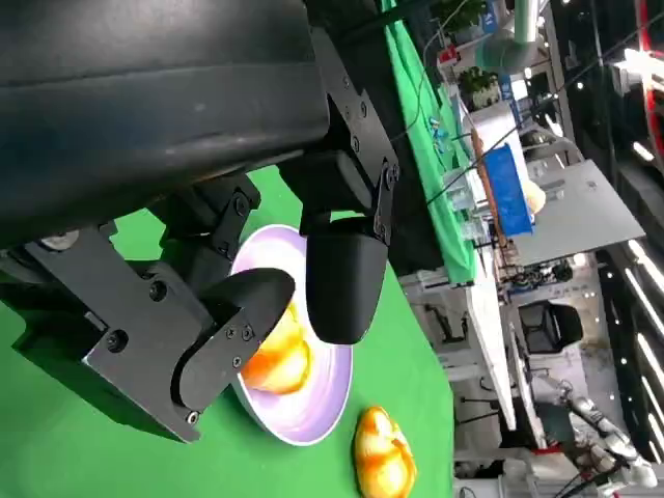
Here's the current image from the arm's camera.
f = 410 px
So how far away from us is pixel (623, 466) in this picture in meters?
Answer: 1.742 m
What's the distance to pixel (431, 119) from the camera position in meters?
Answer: 0.988 m
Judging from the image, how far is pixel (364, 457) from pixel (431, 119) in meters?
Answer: 0.799 m
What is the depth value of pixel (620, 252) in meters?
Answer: 3.951 m
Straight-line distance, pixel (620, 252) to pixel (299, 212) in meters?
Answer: 4.462 m
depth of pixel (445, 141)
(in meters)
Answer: 1.092 m
